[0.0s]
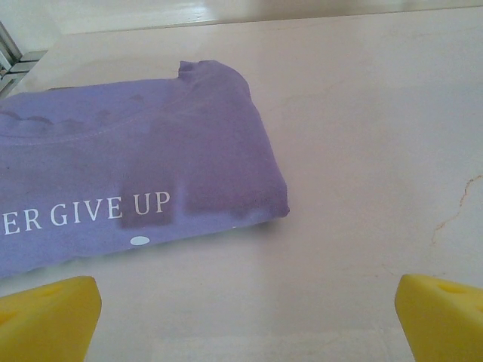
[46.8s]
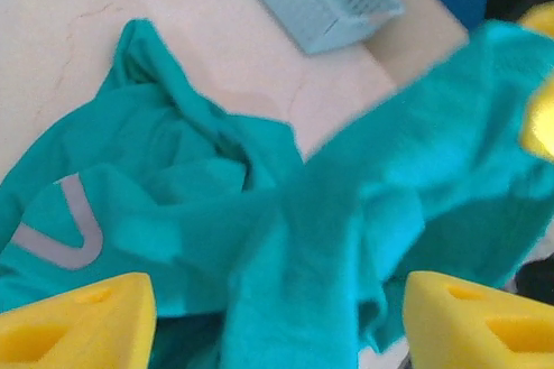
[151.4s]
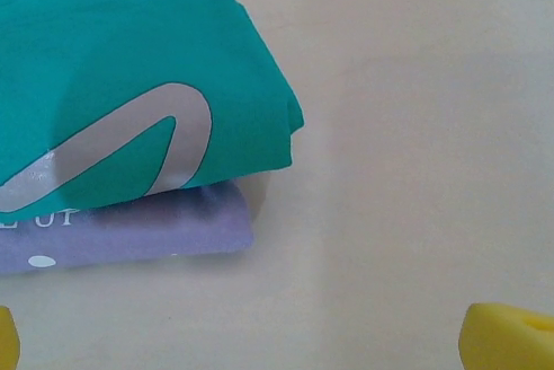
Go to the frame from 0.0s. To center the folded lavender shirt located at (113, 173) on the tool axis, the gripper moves 7.5 cm to the left and 0.3 cm up.
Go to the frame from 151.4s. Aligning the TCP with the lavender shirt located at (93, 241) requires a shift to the left.
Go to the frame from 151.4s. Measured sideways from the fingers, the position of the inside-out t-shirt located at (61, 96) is 5.8 cm to the left.
